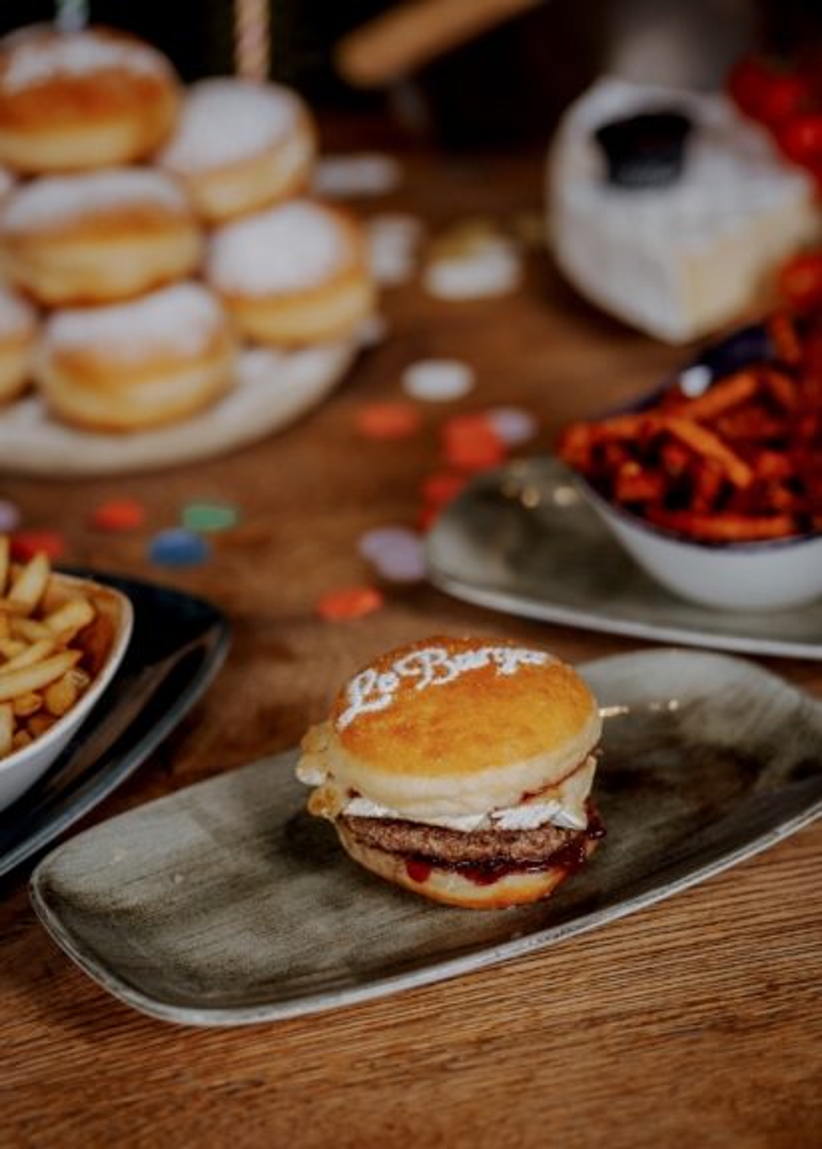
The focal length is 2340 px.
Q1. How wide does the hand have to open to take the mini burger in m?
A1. 0.087 m.

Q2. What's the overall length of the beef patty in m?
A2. 0.074 m.

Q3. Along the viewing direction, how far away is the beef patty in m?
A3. 0.697 m.

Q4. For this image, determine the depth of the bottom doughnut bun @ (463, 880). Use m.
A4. 0.703 m.

